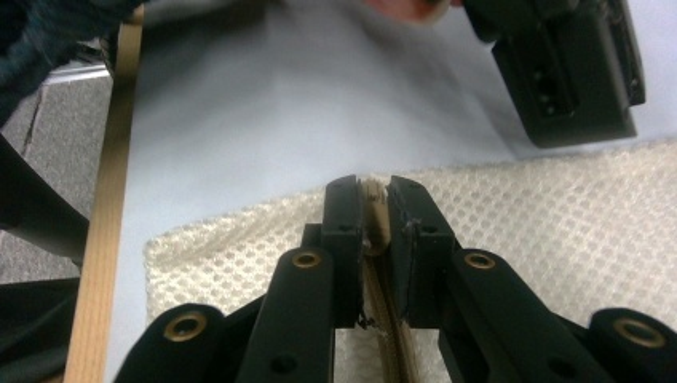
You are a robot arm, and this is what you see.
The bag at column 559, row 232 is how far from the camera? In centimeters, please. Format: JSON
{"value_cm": 11.1}

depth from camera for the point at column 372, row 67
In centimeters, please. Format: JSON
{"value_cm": 14.8}

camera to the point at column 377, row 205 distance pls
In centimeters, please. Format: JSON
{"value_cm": 10.0}

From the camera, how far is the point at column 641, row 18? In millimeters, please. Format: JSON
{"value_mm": 151}

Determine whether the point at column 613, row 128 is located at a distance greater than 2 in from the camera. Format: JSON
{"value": true}

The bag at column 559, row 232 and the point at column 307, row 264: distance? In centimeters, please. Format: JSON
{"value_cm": 8.8}

